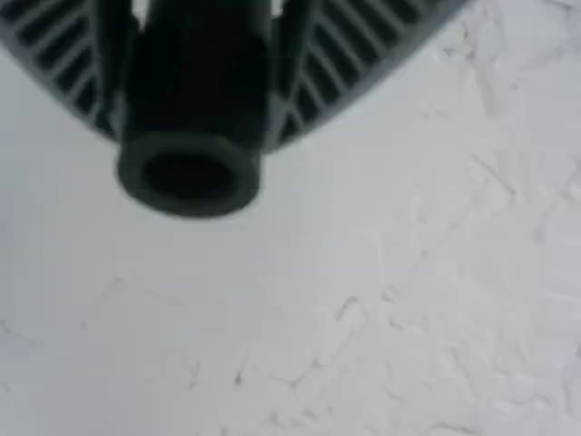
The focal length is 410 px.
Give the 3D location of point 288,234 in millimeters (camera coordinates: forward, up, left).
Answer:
(198, -11, -1)

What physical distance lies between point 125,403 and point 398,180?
164mm

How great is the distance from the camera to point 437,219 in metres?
0.200

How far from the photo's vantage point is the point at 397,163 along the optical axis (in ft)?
0.669

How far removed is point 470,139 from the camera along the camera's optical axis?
0.673ft

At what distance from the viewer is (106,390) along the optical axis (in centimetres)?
18.6

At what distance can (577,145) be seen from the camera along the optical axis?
20.5cm

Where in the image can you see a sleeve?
(189,173)

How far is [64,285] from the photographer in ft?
0.630

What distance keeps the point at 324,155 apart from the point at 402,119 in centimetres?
4.4

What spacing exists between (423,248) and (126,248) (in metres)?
0.141

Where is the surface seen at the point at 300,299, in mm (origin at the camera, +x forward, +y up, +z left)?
(194, -41, -7)

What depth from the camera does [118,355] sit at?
189mm

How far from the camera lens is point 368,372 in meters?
0.189

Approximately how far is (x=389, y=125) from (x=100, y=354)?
17.5 centimetres
